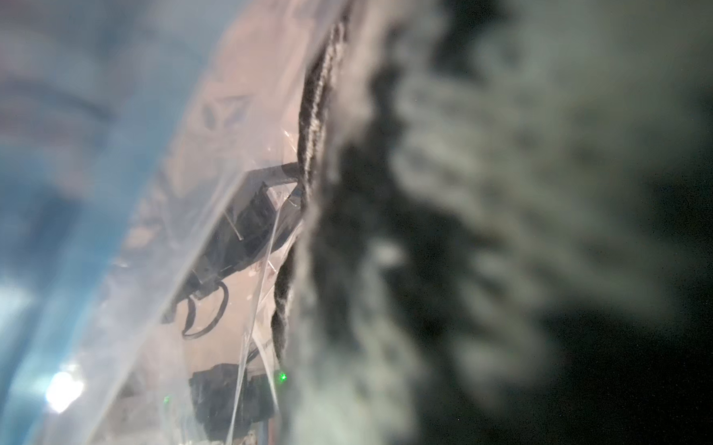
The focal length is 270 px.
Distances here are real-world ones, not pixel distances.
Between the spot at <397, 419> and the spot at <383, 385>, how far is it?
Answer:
around 7 mm
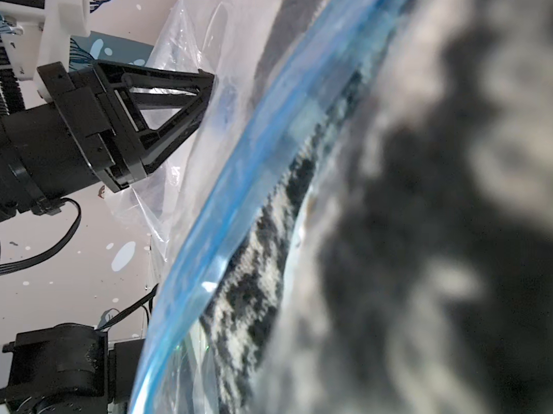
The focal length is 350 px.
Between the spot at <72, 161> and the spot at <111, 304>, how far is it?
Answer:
around 587 mm
